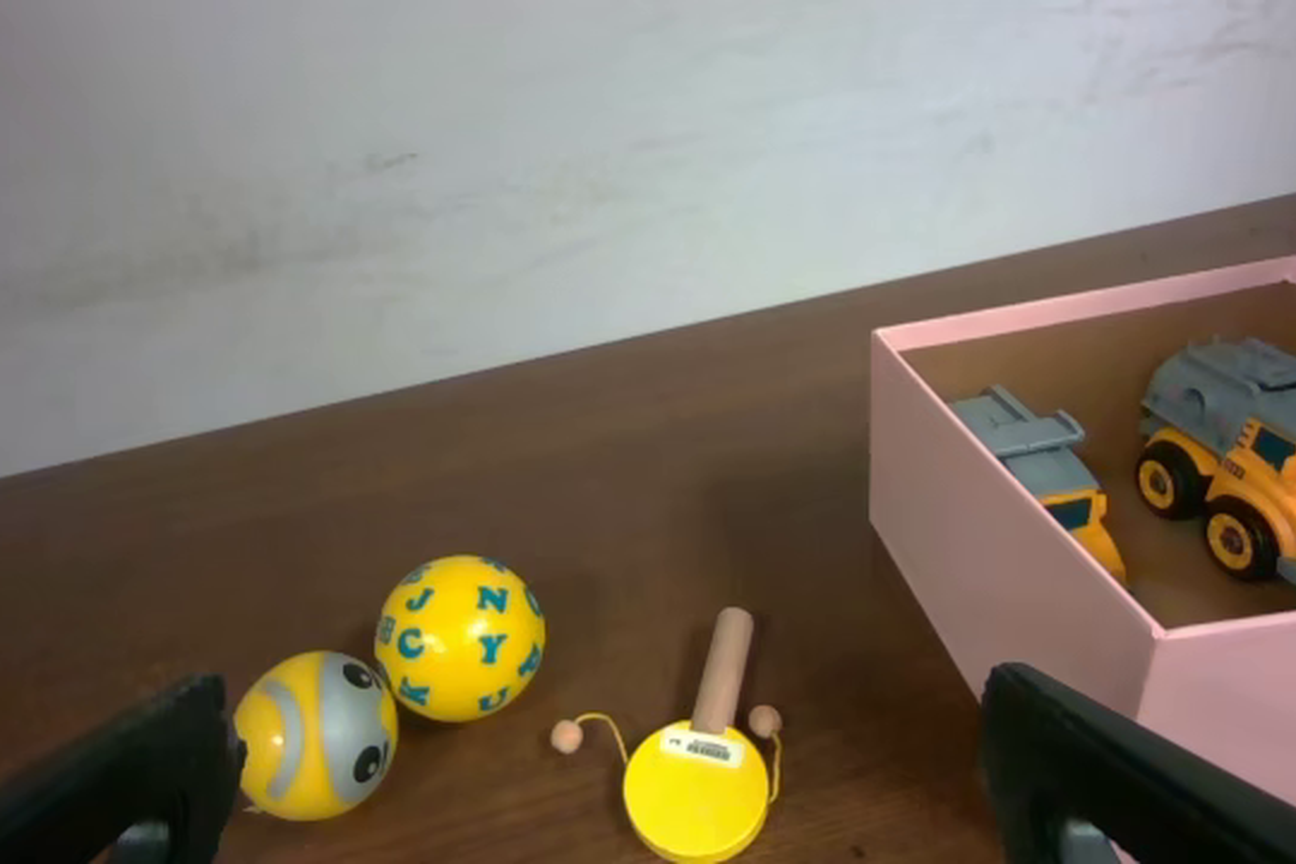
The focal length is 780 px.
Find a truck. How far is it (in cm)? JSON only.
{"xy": [1261, 457], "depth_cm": 29.6}
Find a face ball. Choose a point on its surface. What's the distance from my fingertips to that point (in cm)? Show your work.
Where the fingertips would meet: pixel (606, 709), depth ≈ 9.5 cm
Face ball: pixel (315, 718), depth ≈ 26.1 cm
Forward = object depth − fingertip depth = 26.1 − 9.5 = 16.6 cm
Right of the fingertips ≈ -10.0 cm
Down from the fingertips ≈ 6.2 cm
Total distance = √(forward² + right² + down²) = √(16.6² + (-10.0)² + 6.2²) = 20.3 cm
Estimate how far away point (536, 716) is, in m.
0.314
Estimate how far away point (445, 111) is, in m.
0.531
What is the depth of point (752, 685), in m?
0.310
